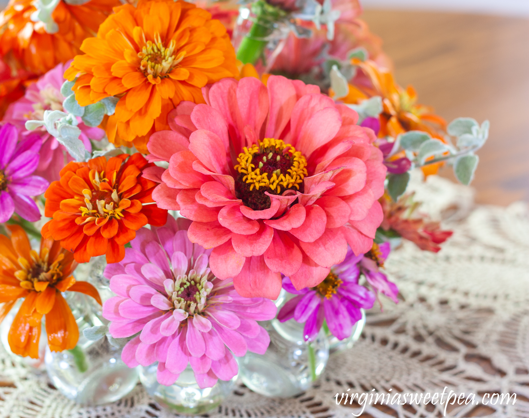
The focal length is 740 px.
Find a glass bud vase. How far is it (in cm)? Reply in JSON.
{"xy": [90, 361], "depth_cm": 42.8}
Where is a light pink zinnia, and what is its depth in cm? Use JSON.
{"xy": [292, 185], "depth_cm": 36.9}
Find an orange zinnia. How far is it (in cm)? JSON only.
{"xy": [101, 206], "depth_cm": 35.2}
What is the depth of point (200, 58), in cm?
37.4
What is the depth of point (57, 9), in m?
0.418
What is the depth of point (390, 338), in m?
0.509
